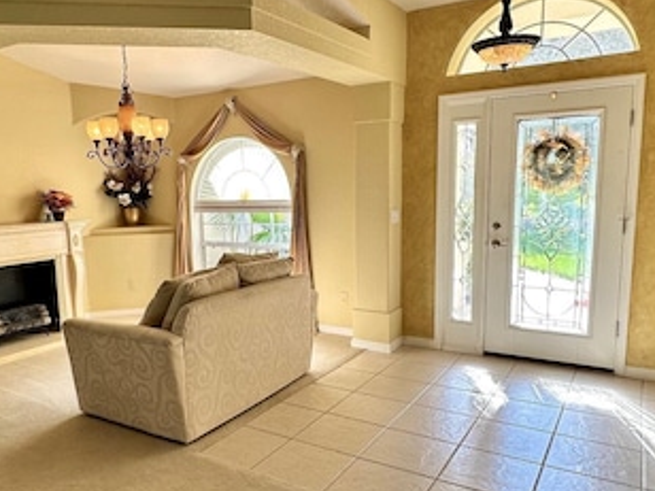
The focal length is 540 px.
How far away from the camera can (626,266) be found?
4.17 m

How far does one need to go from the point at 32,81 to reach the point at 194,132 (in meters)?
1.78

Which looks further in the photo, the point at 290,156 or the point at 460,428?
the point at 290,156

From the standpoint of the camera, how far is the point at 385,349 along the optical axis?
479 cm

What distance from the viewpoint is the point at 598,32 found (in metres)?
4.21

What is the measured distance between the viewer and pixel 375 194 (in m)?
4.72

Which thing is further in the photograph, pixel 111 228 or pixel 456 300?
pixel 111 228

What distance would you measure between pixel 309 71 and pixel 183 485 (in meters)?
2.92

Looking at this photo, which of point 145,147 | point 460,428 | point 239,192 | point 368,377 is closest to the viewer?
point 460,428

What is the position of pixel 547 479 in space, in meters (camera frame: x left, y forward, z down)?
(-1.06, 2.74, 1.16)

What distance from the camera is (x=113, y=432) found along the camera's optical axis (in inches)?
123

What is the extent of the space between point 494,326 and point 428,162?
1.48 metres

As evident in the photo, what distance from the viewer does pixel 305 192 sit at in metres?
5.50

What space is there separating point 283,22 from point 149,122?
1.70m

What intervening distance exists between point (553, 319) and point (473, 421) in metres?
1.47

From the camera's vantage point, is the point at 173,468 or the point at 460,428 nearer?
the point at 173,468

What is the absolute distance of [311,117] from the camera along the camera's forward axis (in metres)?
5.47

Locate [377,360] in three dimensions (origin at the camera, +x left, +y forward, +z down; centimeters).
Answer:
(-39, 459, 98)

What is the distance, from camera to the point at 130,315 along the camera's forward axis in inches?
241

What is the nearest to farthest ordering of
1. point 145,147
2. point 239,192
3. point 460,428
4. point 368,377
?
point 460,428
point 368,377
point 145,147
point 239,192

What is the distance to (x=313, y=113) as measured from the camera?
5.45 m

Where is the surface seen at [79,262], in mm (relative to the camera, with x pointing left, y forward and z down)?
(2610, 5365, 187)

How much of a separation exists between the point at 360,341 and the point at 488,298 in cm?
115
